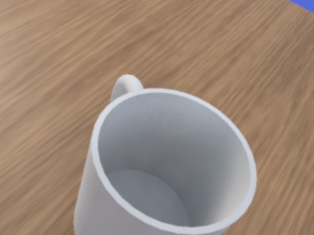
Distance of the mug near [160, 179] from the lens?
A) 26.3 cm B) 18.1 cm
A
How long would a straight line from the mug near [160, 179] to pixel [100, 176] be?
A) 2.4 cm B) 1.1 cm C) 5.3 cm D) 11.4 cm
D
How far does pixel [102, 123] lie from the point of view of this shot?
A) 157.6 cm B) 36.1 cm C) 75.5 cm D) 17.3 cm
D
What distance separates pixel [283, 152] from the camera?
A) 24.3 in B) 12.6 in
B
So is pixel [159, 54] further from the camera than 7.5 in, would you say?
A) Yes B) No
A
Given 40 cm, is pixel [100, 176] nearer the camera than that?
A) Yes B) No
A
